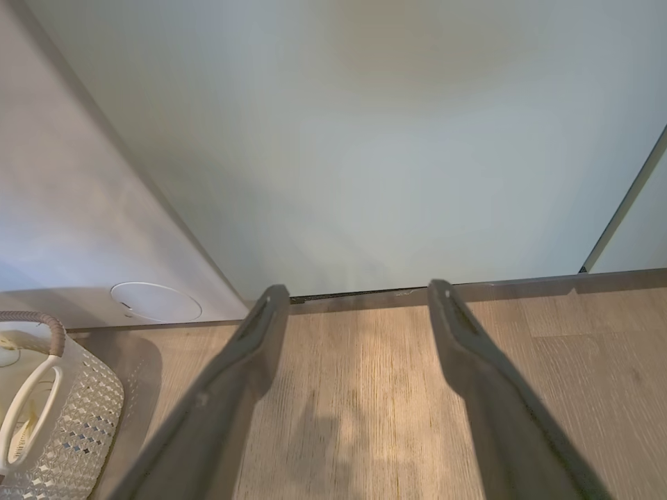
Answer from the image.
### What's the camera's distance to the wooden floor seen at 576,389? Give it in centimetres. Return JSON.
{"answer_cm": 38.1}

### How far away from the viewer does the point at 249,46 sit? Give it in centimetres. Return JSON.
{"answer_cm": 20.8}

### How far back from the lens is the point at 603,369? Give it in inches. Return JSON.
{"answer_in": 15.2}

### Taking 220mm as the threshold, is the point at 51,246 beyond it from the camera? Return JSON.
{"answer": true}

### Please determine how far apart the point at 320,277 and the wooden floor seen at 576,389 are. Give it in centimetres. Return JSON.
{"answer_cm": 33.6}

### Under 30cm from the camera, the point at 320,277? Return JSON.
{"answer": false}

